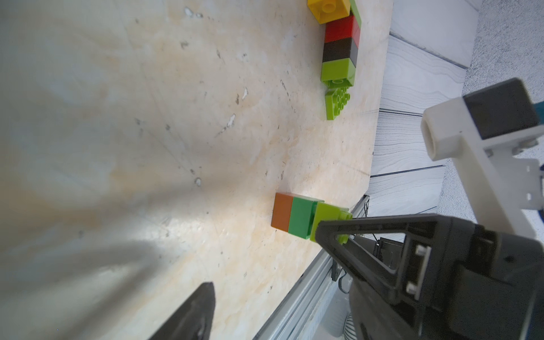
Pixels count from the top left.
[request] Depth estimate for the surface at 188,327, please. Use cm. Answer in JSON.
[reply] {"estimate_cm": 6.6}
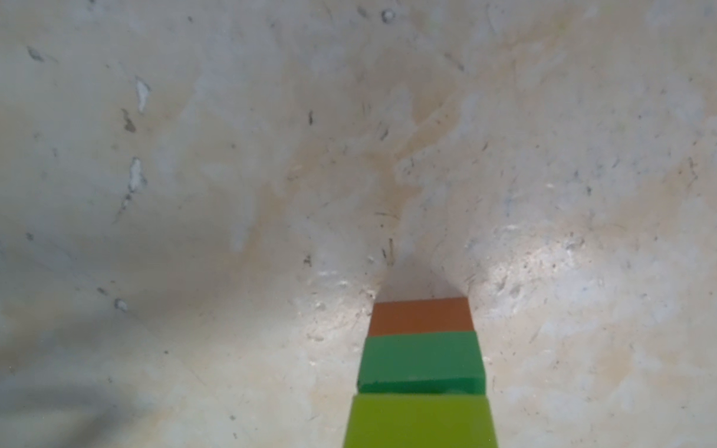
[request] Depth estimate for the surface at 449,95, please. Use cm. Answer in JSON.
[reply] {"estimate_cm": 11.1}
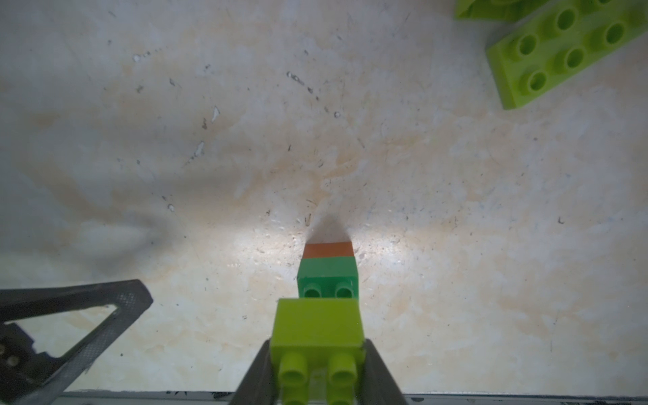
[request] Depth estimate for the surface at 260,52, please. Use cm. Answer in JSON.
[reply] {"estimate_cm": 12.2}
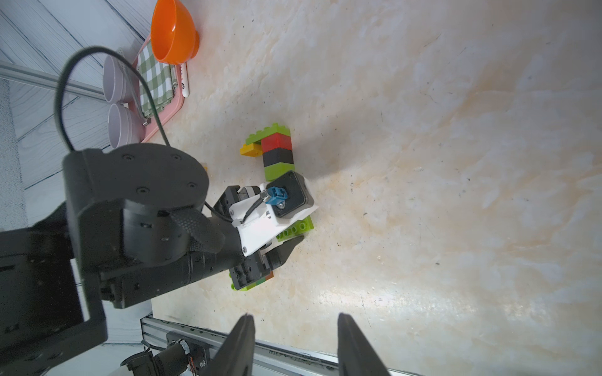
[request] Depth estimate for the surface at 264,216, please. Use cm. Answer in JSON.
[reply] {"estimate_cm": 19.8}
